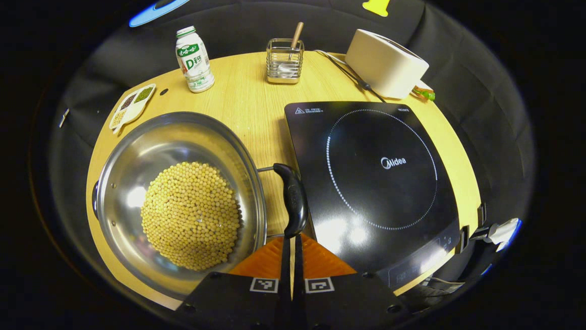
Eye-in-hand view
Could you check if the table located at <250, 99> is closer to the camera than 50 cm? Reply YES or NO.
YES

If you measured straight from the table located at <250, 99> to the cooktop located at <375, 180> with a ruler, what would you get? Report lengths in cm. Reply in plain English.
Measured in 3D, the distance from the table located at <250, 99> to the cooktop located at <375, 180> is 27.8 cm.

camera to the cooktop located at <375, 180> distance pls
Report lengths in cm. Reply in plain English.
The distance between the lens and the cooktop located at <375, 180> is 17.9 cm.

